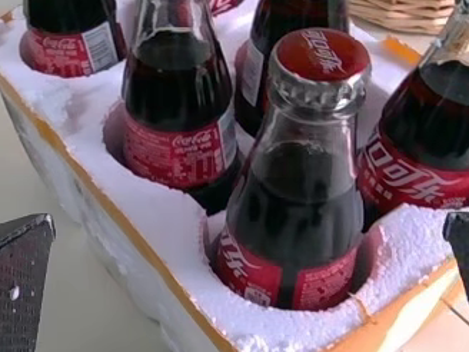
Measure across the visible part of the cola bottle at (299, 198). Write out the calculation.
Physical size ≈ 9.1 cm
Opposite edges: (273, 306), (341, 32)
Apparent size = √((341 - 273)² + (306 - 32)²) = 282 px
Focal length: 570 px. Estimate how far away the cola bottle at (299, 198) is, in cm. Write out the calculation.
Depth = focal length · physical size / apparent size = 570 · 9.1 / 282 = 18.4 cm
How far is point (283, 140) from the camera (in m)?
0.166
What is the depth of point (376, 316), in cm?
18.2
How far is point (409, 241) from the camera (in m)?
0.198
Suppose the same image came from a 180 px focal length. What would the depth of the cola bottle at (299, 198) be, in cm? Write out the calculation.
Depth = focal length · physical size / apparent size = 180 · 9.1 / 282 = 5.8 cm
